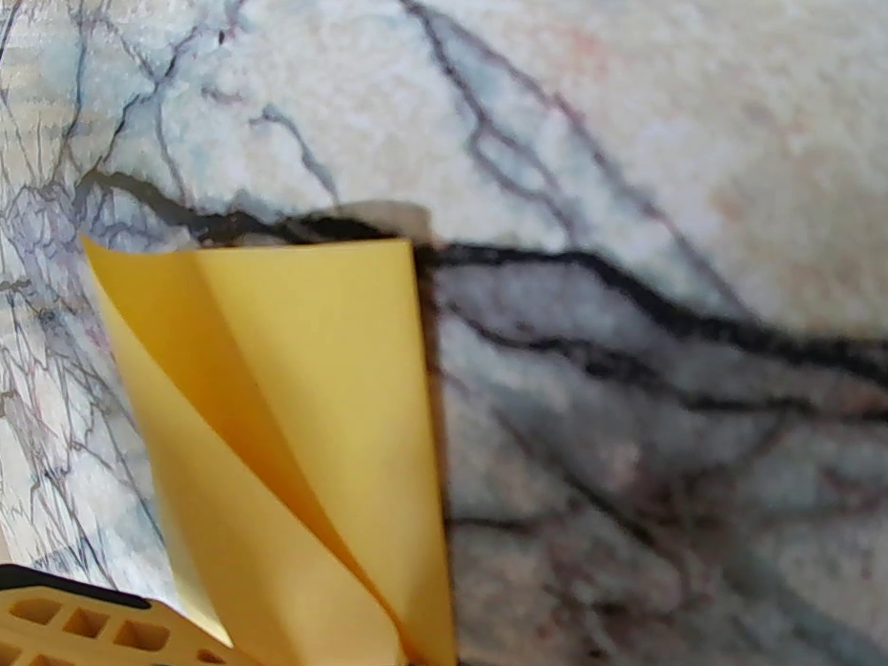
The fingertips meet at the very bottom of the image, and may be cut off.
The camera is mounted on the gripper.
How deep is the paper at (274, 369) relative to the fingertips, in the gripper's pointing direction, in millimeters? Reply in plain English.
The approach-axis offset between the TCP and the paper at (274, 369) is 27 mm.
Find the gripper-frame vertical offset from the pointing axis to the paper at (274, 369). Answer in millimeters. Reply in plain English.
In the gripper's frame, the vertical correction needed to align with the paper at (274, 369) is 33 mm up.
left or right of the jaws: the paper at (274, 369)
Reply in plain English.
From the hand's current position, the paper at (274, 369) is to the left.
